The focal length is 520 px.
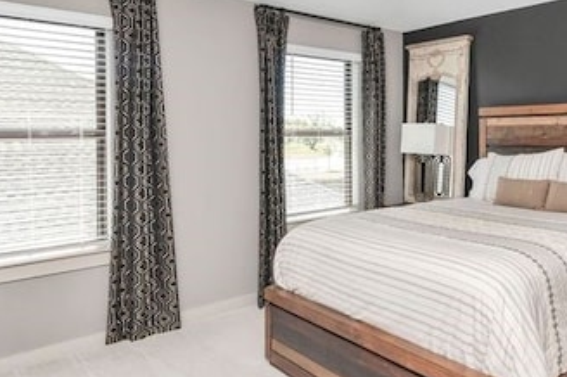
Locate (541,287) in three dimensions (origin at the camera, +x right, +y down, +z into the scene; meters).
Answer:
(1.04, 0.40, 2.00)

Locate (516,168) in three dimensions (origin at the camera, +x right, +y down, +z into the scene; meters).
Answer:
(1.75, -0.14, 3.70)

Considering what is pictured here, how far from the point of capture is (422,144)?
4469 mm

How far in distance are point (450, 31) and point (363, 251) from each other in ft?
9.71

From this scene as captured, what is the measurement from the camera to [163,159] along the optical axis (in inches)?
147

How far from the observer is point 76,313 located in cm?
364

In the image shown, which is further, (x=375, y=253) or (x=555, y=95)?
(x=555, y=95)

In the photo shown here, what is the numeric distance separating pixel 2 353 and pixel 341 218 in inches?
80.7

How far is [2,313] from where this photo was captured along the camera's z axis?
134 inches

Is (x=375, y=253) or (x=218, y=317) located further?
(x=218, y=317)

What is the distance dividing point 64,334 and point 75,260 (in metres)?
0.45

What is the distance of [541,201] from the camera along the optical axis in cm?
332

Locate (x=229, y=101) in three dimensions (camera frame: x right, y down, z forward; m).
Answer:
(-0.39, -0.67, 4.08)

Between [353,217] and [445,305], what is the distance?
4.01 feet

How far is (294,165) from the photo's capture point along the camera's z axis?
4.57 m

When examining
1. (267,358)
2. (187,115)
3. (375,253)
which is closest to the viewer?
(375,253)

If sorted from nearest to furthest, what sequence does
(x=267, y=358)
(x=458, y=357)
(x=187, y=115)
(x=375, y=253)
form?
(x=458, y=357) → (x=375, y=253) → (x=267, y=358) → (x=187, y=115)

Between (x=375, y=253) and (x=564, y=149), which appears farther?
(x=564, y=149)

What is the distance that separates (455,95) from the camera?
179 inches

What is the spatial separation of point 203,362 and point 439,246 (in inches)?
65.7

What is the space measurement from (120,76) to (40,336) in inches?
63.9

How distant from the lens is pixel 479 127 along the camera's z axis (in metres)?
4.35

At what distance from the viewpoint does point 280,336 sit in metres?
3.08
